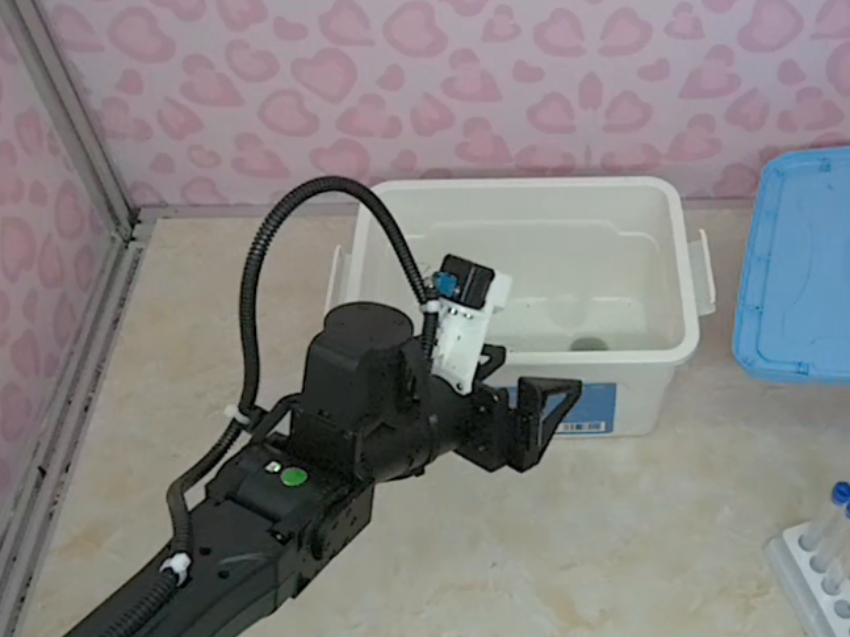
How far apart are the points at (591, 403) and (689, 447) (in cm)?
13.7
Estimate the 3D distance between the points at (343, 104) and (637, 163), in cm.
36.3
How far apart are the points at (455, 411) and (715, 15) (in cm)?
59.1
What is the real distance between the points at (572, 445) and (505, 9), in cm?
47.2
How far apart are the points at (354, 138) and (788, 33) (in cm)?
51.7
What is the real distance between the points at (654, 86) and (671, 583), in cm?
55.0
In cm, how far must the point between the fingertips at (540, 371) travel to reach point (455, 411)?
11.6
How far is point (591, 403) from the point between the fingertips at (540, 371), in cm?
17.3
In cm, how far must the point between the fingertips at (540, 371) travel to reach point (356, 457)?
21.5
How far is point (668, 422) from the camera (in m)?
1.027
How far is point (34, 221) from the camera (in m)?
1.084
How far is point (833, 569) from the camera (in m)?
0.861
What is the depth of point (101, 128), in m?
1.166
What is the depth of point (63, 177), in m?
1.155
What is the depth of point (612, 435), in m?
1.006
